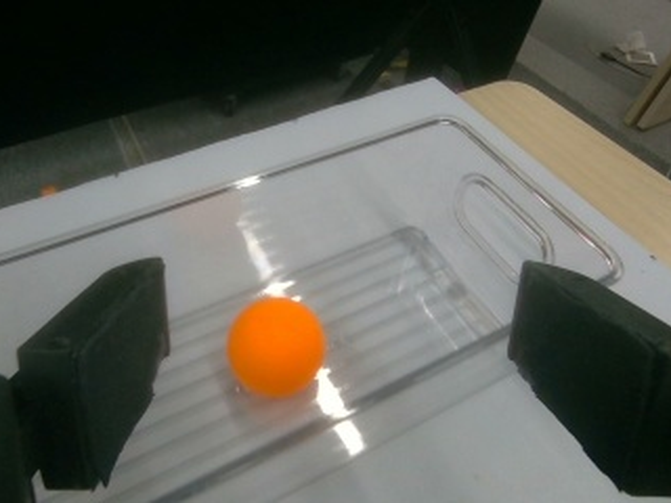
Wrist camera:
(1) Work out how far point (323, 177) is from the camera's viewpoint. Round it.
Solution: 21 cm
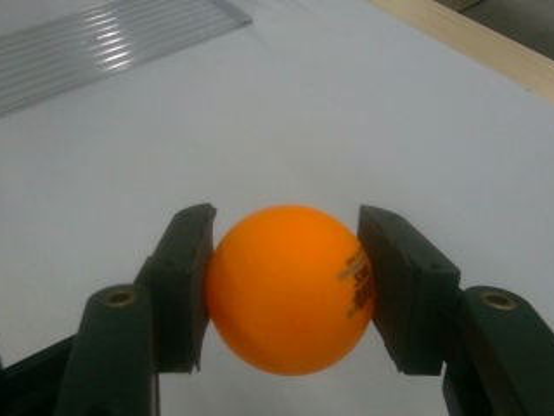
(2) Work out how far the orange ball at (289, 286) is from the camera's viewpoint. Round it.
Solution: 8 cm
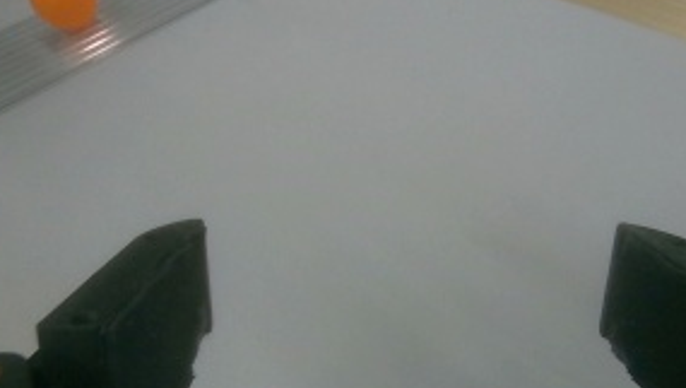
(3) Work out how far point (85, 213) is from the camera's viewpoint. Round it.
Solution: 26 cm
